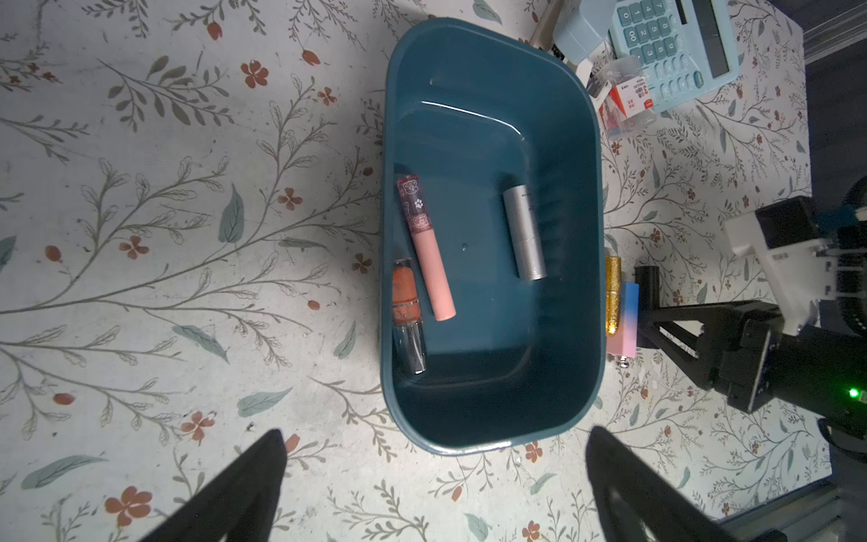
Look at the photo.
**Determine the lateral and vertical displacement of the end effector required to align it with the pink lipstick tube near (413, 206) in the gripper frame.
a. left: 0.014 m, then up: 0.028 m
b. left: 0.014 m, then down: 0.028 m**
a

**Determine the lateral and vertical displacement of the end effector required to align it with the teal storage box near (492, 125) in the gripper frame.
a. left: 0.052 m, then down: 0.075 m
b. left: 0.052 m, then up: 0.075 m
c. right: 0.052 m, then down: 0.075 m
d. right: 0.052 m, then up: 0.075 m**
d

